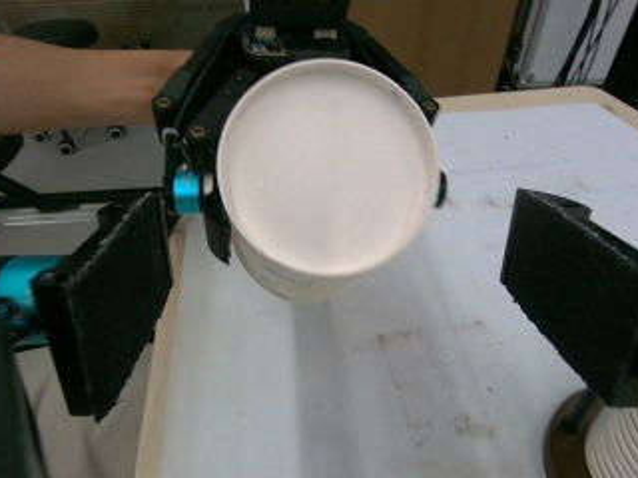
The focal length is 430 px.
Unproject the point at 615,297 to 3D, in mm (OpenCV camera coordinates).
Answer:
(50, 10, 74)

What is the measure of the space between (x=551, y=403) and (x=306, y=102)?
0.243m

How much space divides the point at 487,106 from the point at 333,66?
525 mm

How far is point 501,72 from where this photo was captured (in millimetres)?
2072

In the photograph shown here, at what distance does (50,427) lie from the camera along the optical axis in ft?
1.196

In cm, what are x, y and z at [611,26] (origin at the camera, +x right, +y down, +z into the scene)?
(83.5, -60.9, 126.4)

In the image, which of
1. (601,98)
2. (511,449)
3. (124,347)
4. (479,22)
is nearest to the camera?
(124,347)

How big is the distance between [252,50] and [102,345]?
0.494ft

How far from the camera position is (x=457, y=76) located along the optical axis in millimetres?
1951

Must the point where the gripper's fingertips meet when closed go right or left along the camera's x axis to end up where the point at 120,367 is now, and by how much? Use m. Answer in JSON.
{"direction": "left", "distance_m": 0.041}

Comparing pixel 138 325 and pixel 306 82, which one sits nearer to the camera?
pixel 138 325

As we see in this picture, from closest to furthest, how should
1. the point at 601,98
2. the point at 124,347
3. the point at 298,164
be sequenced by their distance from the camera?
1. the point at 124,347
2. the point at 298,164
3. the point at 601,98

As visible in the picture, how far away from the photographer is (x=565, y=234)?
8.7cm

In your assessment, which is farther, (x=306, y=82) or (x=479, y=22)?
(x=479, y=22)

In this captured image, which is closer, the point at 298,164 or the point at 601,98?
the point at 298,164

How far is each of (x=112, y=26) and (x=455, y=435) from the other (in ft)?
7.030

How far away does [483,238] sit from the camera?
0.372 metres

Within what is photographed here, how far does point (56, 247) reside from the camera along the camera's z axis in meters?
1.369

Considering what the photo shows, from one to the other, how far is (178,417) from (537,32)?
219.0 centimetres

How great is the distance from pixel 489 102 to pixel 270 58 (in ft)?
1.566

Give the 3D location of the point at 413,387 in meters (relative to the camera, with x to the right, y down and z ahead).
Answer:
(0.058, 0.091, 0.268)

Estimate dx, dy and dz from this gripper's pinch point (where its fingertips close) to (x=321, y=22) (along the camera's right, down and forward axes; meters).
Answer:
(-0.003, -0.099, 0.072)

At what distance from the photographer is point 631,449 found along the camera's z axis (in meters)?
0.192

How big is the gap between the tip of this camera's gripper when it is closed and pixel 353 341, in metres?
0.192

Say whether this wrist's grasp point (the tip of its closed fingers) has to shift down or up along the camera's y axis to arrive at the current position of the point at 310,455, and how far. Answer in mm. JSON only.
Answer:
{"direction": "down", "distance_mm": 112}

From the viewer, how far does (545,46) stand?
1928mm

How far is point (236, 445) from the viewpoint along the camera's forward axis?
24.2cm
